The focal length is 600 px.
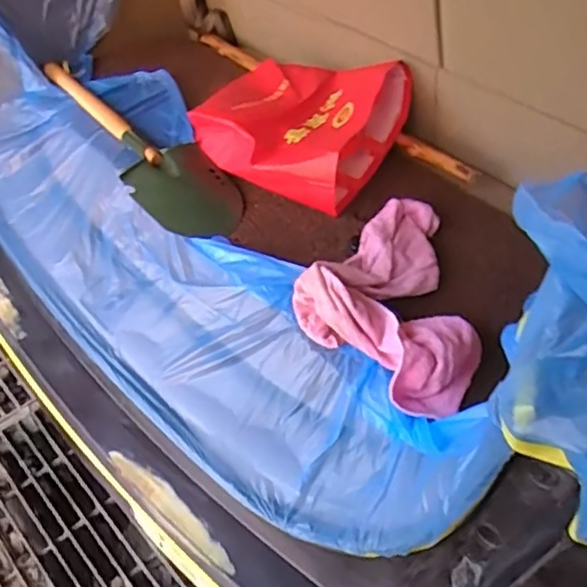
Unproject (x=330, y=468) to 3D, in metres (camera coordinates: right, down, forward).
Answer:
(0.050, 0.233, 0.798)

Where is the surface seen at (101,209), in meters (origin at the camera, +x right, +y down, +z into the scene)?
(-0.354, -0.156, 1.104)

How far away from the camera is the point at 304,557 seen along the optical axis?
0.78m

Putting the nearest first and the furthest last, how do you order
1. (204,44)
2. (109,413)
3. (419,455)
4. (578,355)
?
(578,355) < (419,455) < (109,413) < (204,44)

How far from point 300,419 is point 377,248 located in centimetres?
28.9

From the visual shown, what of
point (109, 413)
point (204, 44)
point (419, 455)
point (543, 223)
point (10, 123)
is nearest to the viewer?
point (543, 223)

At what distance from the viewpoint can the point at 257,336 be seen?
88.9 centimetres

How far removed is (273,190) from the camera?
101.6cm

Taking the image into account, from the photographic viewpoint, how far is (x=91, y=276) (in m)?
1.06

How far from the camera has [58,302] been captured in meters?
1.07

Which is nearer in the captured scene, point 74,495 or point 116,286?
point 116,286

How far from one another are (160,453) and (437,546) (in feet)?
1.52

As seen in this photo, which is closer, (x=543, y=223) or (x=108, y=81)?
(x=543, y=223)

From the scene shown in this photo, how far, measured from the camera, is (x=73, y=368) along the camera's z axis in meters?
1.05

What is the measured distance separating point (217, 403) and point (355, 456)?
0.23 metres

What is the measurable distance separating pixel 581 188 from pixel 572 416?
0.15 m

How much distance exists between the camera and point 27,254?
1167mm

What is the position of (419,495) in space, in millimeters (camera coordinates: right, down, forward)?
(134, 216, 639)

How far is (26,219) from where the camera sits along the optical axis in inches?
47.30

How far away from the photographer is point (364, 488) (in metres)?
0.75

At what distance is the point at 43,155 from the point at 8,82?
20.2 cm

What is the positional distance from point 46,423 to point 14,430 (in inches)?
3.28

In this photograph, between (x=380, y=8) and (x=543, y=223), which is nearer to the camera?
(x=543, y=223)
